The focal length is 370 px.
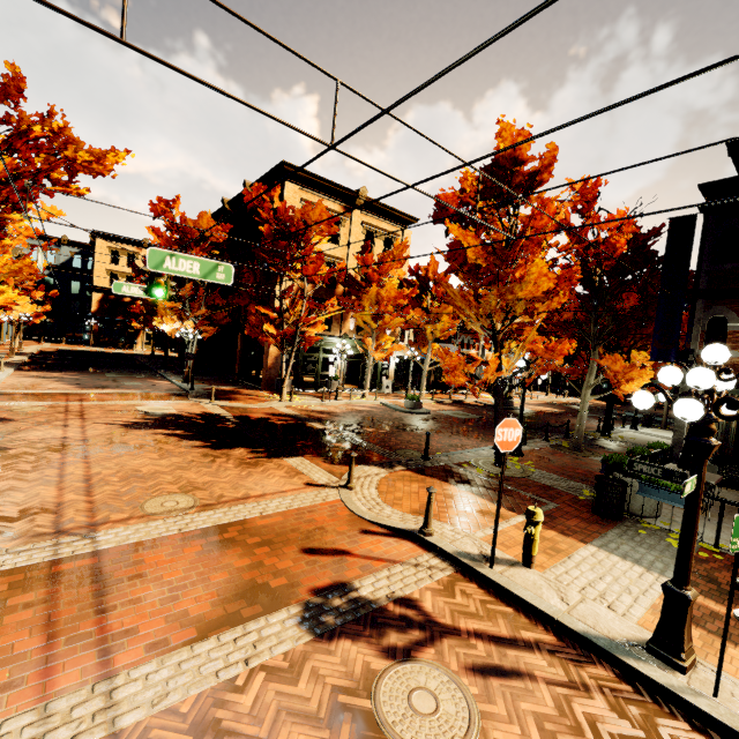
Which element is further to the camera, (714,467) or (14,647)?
(714,467)

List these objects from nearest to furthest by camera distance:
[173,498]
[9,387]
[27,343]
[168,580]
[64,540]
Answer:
1. [168,580]
2. [64,540]
3. [173,498]
4. [9,387]
5. [27,343]

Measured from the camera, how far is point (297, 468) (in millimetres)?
10008

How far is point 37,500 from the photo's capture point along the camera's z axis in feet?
22.5

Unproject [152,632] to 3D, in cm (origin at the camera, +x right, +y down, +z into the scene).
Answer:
(-243, 294, 414)

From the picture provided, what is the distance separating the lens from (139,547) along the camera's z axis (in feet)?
18.7

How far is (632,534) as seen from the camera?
301 inches

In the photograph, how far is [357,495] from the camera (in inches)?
333

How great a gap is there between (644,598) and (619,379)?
9568 mm

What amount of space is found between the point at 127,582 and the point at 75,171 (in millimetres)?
15381

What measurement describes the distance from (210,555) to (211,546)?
0.86ft

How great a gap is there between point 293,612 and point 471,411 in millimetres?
21120

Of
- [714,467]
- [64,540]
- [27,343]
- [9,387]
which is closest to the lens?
[64,540]

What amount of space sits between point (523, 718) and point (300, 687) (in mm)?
2186

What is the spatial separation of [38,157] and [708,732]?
2030 cm

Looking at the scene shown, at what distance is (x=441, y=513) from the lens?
7809 mm

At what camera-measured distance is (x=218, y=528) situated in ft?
21.3

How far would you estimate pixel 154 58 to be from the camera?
7.62 ft

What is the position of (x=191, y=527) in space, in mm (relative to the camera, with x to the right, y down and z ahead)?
(-3112, 2749, 6445)

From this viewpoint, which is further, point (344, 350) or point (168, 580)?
point (344, 350)

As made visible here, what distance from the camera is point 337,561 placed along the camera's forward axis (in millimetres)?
5852

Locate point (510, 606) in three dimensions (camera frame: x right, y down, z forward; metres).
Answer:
(1.99, 3.34, 5.20)
